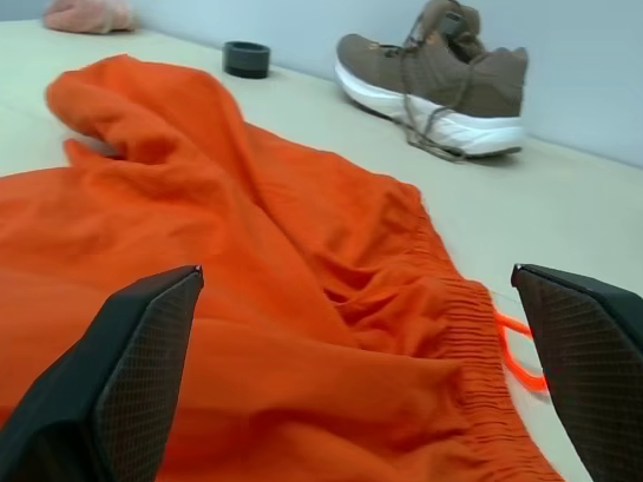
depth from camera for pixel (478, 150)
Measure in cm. 46.0 centimeters
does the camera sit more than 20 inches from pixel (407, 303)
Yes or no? No
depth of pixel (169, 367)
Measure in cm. 8.1 centimeters
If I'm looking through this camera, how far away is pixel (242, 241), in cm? 22.6 centimeters
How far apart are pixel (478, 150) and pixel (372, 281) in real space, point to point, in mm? 273 millimeters
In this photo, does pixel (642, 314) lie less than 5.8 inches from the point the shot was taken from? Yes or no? Yes
